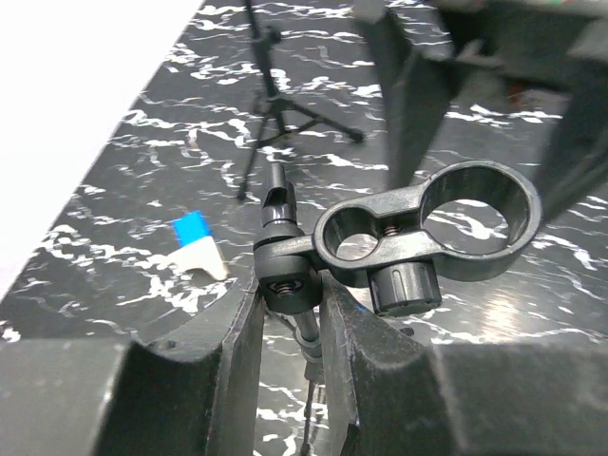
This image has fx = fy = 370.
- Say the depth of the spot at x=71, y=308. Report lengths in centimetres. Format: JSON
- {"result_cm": 43.9}
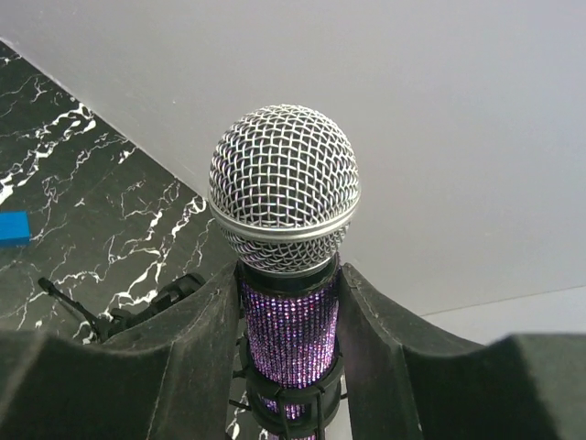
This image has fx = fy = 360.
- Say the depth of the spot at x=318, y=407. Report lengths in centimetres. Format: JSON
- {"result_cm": 14.2}
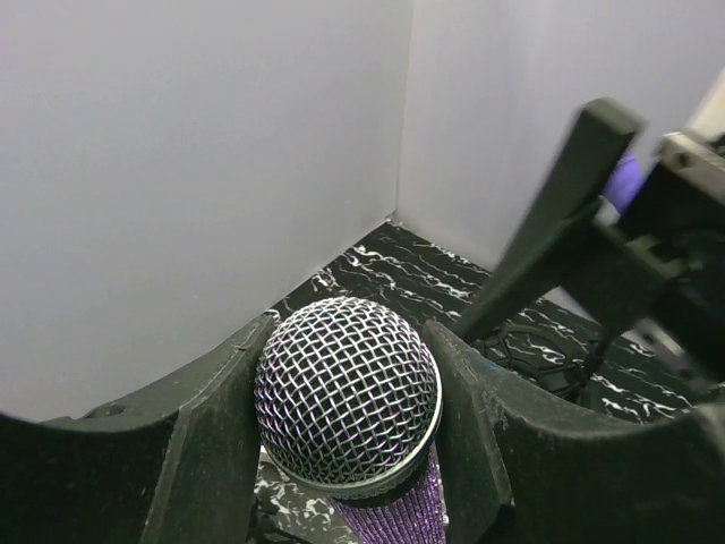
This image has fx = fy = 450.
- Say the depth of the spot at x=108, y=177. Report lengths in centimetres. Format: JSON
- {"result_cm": 52.5}
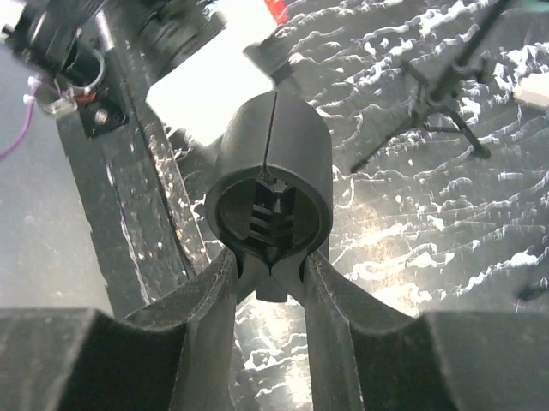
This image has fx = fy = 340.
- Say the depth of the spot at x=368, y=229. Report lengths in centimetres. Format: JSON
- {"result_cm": 42.0}
